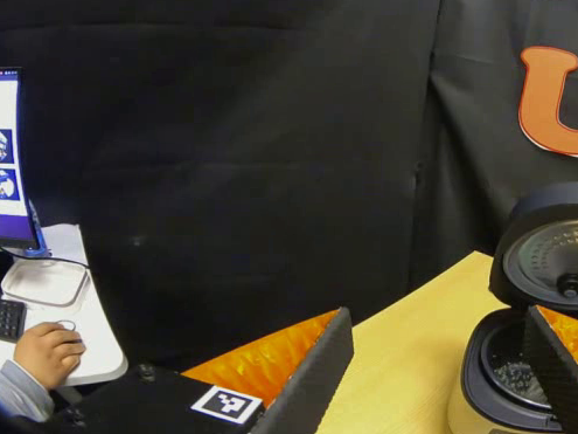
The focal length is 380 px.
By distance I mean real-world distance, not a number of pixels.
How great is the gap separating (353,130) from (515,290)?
2.050 feet

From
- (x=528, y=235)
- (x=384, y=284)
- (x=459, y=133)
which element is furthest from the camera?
(x=384, y=284)

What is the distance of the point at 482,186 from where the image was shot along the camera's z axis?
0.900 metres

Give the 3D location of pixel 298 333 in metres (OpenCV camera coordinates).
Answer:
(0.000, 0.049, 0.135)

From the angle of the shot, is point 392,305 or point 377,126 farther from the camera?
point 377,126

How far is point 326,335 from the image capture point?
132 millimetres

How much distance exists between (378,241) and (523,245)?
2.384 ft

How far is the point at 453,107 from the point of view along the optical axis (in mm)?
902

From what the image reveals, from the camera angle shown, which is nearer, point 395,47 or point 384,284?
point 395,47

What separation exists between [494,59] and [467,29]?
0.128 m

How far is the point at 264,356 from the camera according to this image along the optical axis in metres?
0.121

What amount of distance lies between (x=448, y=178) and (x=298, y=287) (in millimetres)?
557

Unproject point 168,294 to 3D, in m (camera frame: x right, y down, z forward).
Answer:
(-0.317, 0.218, 0.889)

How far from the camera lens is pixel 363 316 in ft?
3.809

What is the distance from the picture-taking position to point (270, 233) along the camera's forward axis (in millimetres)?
933

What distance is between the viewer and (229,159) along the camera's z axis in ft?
2.693

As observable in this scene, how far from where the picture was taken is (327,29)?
767mm

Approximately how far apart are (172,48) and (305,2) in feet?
1.057

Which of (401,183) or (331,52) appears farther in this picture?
(401,183)

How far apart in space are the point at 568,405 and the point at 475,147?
37.73 inches

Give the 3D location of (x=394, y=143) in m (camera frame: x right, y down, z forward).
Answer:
(0.282, -0.227, 0.963)

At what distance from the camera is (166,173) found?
781 millimetres

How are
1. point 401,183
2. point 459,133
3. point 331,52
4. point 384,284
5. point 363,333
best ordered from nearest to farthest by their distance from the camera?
point 363,333
point 331,52
point 459,133
point 401,183
point 384,284
